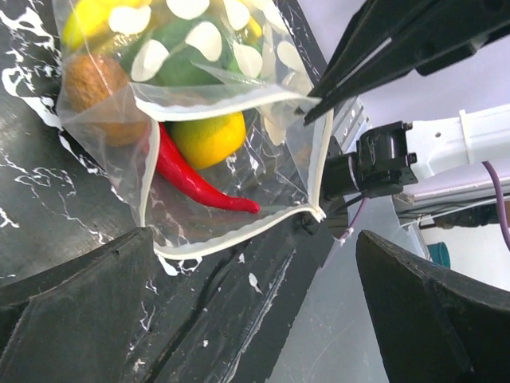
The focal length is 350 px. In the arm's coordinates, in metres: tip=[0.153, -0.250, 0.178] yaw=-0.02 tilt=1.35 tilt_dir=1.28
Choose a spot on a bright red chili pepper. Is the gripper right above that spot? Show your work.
Bright red chili pepper: at (174, 167)
Going straight down, the gripper lands at: (80, 269)
Error right in the image ≈ 0.050 m
Error up in the image ≈ 0.088 m
Image right, in the arm's axes = (cos(yaw), sin(yaw)) = (cos(-0.02), sin(-0.02)) = (1.000, -0.020)
Image up, in the arm's axes = (-sin(yaw), cos(yaw)) = (0.020, 1.000)
Move = error right · image right + error up · image up = 0.050 · (1.000, -0.020) + 0.088 · (0.020, 1.000) = (0.052, 0.087) m
New position = tip + move = (0.153, -0.250) + (0.052, 0.087) = (0.205, -0.163) m
Distance to move = √(0.052² + 0.087²) = 0.101 m
Lined up (within 0.02 m)? 0.101 ≥ 0.02, so no
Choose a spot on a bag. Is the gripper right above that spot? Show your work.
Bag: at (183, 101)
Going straight down, the gripper lands at: (80, 269)
Error right in the image ≈ -0.021 m (as if seen from straight overhead; perspective puts the point's pixel right of the landing spot)
Error up in the image ≈ 0.071 m
Image right, in the arm's axes = (cos(yaw), sin(yaw)) = (cos(-0.02), sin(-0.02)) = (1.000, -0.020)
Image up, in the arm's axes = (-sin(yaw), cos(yaw)) = (0.020, 1.000)
Move = error right · image right + error up · image up = -0.021 · (1.000, -0.020) + 0.071 · (0.020, 1.000) = (-0.020, 0.071) m
New position = tip + move = (0.153, -0.250) + (-0.020, 0.071) = (0.133, -0.179) m
Distance to move = √((-0.020)² + 0.071²) = 0.074 m
Lined up (within 0.02 m)? 0.074 ≥ 0.02, so no
